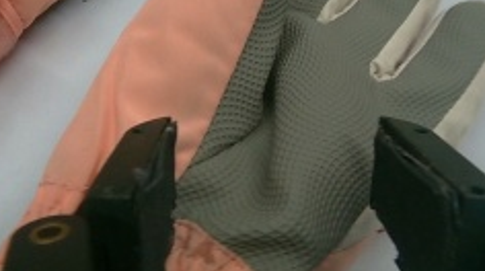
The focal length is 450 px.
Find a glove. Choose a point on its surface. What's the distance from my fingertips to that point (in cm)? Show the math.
Where the fingertips would meet: pixel (272, 161), depth ≈ 11.2 cm
Glove: pixel (272, 52), depth ≈ 13.1 cm
Ahead = object depth − fingertip depth = 13.1 − 11.2 = 1.9 cm
Right of the fingertips ≈ 0.1 cm
Down from the fingertips ≈ -3.1 cm
Total distance = √(ahead² + right² + down²) = √(1.9² + 0.1² + (-3.1)²) = 3.6 cm
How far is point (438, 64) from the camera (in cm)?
16.2
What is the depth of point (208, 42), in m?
0.13
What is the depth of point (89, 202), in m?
0.07
